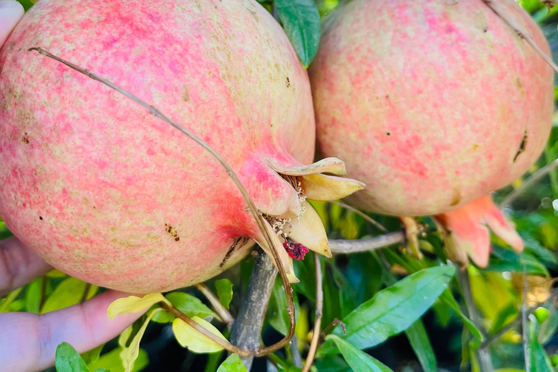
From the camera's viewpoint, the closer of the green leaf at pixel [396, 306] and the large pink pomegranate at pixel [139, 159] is the large pink pomegranate.
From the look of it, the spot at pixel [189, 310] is 28.9 centimetres from the camera.
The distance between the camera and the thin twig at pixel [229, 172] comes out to 24.0 centimetres.
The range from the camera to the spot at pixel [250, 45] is 26.6 centimetres.
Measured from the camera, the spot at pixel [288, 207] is 25.6 centimetres away.
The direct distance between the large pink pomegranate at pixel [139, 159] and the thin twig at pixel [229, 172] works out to 2.9 centimetres.
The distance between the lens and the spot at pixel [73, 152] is 24.3 centimetres.
